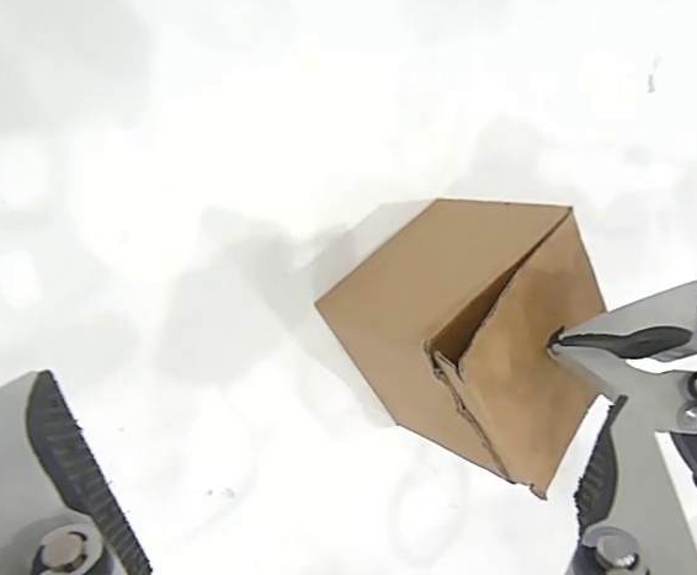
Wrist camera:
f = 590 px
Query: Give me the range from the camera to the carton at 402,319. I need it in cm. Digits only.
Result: 22
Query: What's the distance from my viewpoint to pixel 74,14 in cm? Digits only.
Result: 21
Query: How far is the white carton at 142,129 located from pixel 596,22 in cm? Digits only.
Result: Not in this picture
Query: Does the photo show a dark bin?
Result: No
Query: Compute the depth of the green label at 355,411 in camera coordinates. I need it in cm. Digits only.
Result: No green label in this image
